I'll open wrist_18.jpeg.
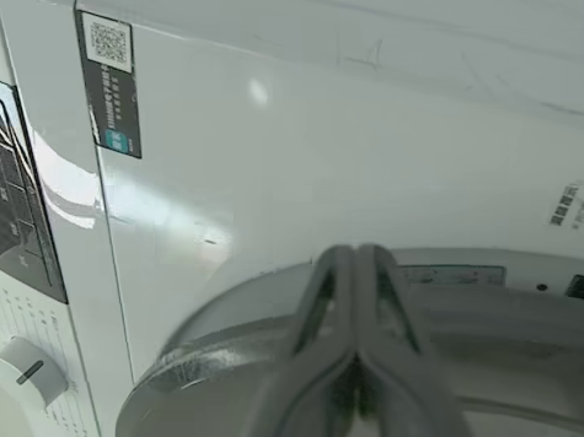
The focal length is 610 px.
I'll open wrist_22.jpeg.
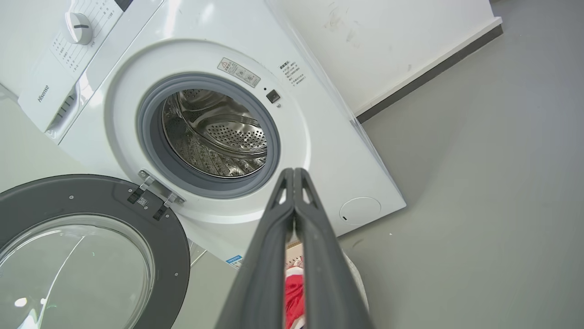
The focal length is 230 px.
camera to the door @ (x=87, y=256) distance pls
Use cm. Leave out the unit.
46.0
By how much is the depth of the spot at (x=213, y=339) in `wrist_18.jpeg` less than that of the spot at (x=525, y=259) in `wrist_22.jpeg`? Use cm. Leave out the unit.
11.6
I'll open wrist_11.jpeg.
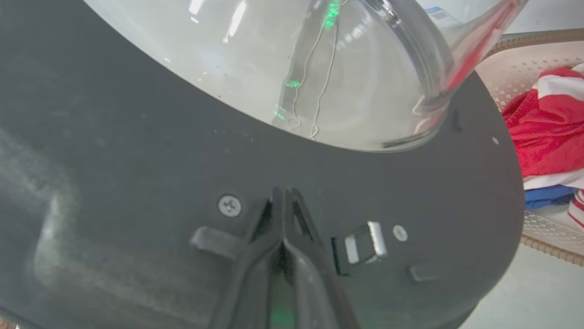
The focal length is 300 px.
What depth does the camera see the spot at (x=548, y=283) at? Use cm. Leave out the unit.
43.6
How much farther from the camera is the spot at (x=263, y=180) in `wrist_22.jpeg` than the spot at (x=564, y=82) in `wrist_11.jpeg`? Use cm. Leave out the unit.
20.7
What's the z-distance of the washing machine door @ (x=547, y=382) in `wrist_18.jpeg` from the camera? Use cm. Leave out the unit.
21.9
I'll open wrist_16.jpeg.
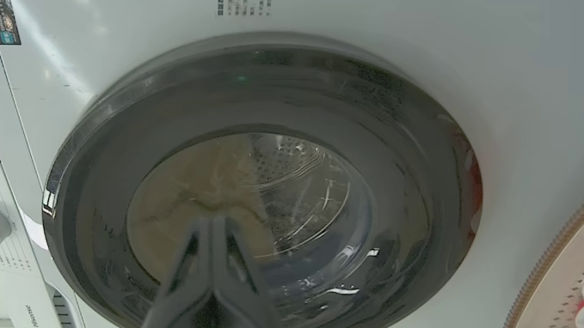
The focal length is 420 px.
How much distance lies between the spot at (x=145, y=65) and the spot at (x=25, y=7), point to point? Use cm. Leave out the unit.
11.1
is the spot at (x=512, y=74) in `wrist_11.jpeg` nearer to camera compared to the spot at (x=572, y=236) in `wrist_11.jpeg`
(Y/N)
N.
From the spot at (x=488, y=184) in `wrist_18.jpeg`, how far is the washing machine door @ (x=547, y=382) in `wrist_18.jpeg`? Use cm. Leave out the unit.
7.9
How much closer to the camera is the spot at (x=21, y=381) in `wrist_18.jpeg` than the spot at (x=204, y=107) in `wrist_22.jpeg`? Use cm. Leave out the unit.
44.3
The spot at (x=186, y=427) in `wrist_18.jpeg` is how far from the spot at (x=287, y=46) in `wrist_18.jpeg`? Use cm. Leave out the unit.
20.4
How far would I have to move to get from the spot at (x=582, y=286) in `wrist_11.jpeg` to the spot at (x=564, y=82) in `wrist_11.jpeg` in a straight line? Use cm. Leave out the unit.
27.3
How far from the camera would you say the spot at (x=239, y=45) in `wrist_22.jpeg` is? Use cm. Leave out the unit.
40.0
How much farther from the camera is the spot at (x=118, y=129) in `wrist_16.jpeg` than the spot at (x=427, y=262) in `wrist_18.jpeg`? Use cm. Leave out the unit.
10.5
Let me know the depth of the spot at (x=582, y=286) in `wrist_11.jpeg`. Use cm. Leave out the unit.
40.1
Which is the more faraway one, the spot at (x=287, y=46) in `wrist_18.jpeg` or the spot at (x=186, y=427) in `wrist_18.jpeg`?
spot at (x=186, y=427) in `wrist_18.jpeg`
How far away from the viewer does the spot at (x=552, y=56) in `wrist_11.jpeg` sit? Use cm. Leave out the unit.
40.0
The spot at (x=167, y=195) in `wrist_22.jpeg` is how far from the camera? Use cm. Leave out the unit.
62.7
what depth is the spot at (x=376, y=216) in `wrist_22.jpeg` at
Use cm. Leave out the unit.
63.8
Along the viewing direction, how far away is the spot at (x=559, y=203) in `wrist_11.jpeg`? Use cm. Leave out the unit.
42.2
